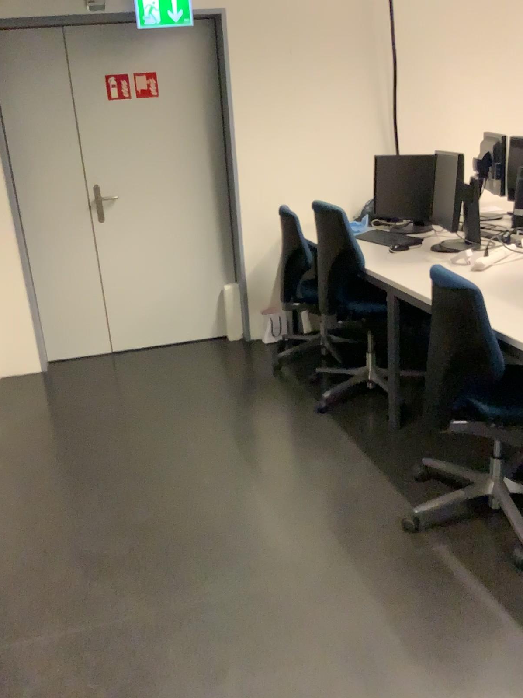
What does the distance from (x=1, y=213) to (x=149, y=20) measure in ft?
4.62

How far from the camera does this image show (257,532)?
2615 mm

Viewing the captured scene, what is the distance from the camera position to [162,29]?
418cm

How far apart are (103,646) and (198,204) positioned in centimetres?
313

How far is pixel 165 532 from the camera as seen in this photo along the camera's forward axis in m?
2.65

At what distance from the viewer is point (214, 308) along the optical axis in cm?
485

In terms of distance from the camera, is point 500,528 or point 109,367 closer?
point 500,528

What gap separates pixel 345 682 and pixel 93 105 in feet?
11.7

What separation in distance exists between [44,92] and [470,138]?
2.70 meters

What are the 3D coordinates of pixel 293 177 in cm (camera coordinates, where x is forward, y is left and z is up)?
(450, -20, 109)

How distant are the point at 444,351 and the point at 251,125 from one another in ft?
8.39

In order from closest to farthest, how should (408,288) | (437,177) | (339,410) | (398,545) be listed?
(398,545), (408,288), (339,410), (437,177)

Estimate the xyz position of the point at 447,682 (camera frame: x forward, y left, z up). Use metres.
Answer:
(1.87, -0.50, -0.89)

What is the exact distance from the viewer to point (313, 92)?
4.38m

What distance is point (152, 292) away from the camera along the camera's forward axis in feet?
15.4

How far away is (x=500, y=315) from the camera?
8.21 feet

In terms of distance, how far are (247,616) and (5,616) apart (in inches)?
30.9

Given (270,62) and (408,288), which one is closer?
(408,288)

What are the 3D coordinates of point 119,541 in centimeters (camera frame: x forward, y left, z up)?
(260, 53, -72)

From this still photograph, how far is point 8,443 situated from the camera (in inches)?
137

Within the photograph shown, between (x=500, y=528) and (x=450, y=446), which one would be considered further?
(x=450, y=446)

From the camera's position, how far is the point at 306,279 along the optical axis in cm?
422

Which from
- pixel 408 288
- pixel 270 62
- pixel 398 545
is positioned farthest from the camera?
pixel 270 62
